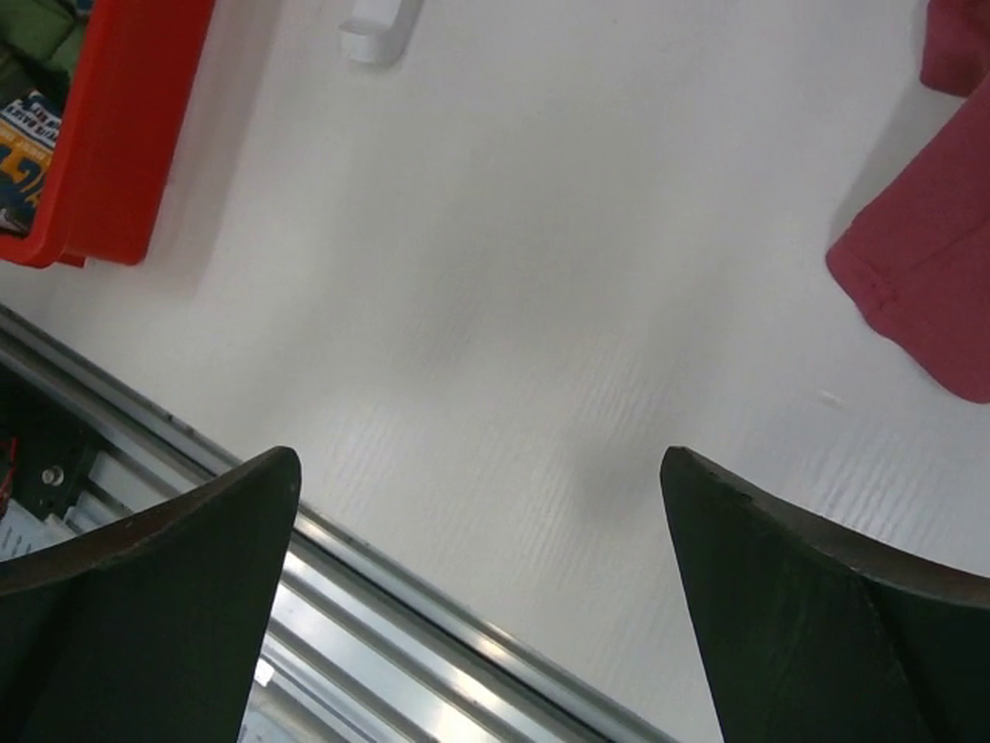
- What is the projected distance from the fingertips to the red bin @ column 129, row 96 along the approach direction? Give it in centimetres. Digits only.
= 28.3
- Horizontal alignment with the red bin @ column 129, row 96 requires moving which way, left or right?
= left
